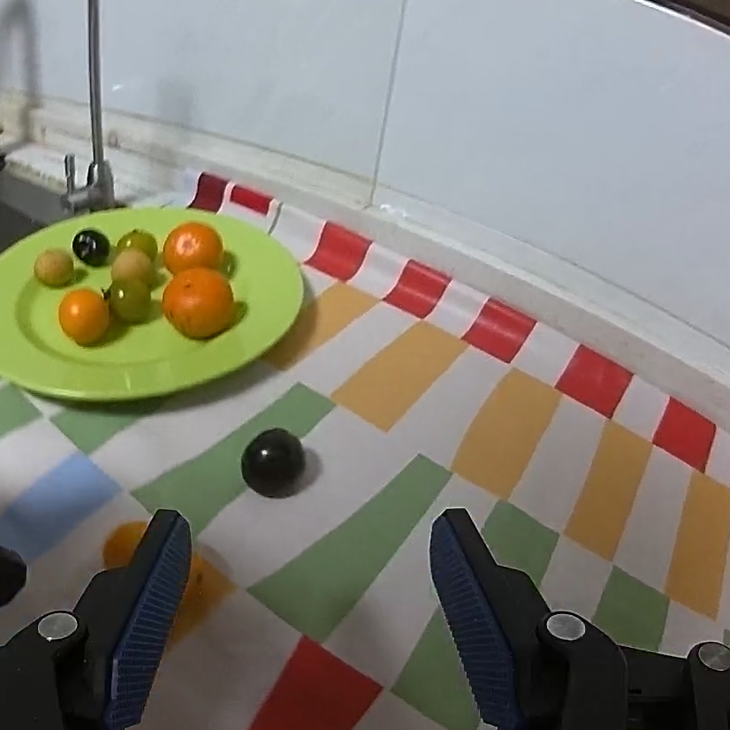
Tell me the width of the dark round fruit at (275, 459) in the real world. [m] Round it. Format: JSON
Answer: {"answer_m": 0.03}
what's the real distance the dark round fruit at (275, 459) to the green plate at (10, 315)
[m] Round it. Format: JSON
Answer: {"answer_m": 0.20}
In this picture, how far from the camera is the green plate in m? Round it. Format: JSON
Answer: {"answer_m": 0.30}
